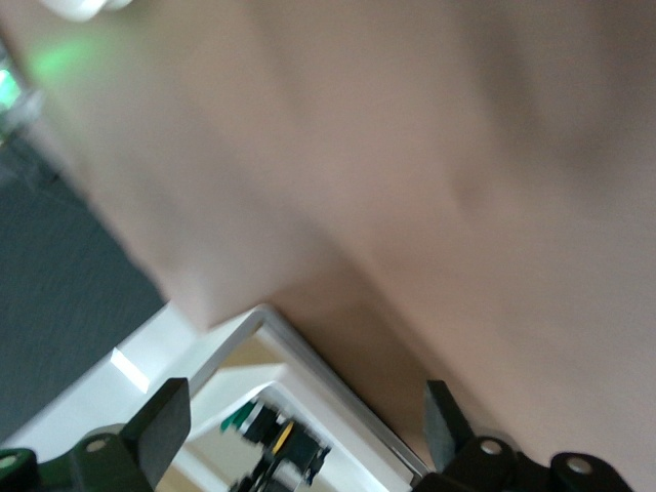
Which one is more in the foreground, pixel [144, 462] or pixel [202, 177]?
Pixel [144, 462] is nearer the lens.
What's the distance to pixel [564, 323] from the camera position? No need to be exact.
About 185 millimetres.
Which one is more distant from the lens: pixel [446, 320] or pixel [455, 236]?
I'd go with pixel [446, 320].
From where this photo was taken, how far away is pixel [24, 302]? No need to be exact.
Its depth is about 2275 millimetres.
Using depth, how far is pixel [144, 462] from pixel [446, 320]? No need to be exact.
180 millimetres or so.
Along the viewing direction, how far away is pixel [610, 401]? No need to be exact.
Approximately 199 millimetres.
